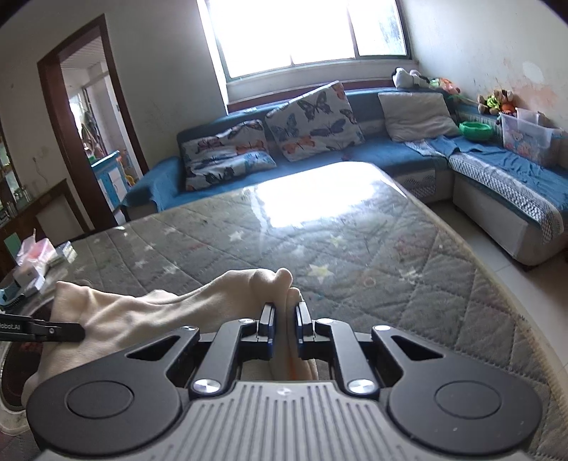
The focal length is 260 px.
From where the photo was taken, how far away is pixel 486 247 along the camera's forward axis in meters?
1.095

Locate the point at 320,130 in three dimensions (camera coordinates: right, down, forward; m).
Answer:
(0.247, -0.794, 1.682)

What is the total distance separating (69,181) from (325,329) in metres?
2.856

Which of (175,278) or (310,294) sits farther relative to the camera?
(175,278)

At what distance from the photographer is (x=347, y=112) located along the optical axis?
1.664 metres

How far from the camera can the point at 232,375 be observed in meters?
0.063

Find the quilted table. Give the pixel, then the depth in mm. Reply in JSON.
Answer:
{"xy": [355, 255], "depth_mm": 269}

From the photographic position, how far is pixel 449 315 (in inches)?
7.04

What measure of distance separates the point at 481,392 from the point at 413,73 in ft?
8.234

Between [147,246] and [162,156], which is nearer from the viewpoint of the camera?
[147,246]

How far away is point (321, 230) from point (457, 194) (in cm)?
146.9

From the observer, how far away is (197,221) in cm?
42.6

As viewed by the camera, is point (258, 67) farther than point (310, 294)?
Yes

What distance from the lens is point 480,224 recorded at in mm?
1185

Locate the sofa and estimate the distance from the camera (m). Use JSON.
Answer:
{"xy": [497, 160], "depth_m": 1.081}

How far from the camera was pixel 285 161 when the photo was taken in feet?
5.437

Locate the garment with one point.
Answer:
[149, 312]

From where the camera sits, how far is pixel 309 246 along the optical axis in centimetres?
30.0

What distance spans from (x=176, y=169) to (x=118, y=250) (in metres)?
1.413

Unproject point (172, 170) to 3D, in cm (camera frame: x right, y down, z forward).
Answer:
(-73.9, -49.9, 157.8)
